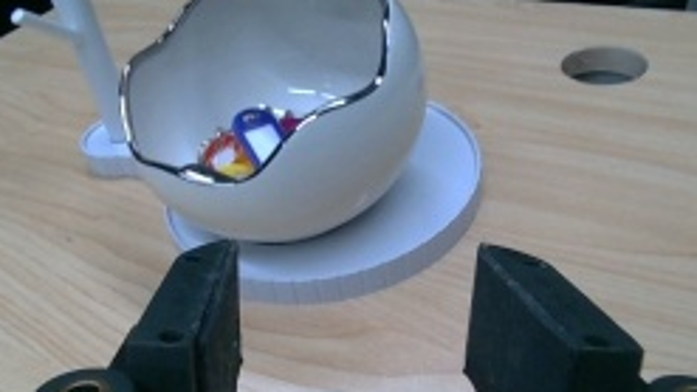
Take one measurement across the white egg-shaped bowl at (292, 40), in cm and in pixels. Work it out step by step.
Actual span ≈ 13.2 cm
Edge pixels: (129, 132), (426, 78)
Span in pixels = √((426 - 129)² + (132 - 78)²) = 302 px
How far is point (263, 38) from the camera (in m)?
0.315
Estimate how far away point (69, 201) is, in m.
0.375
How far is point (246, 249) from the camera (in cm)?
29.2
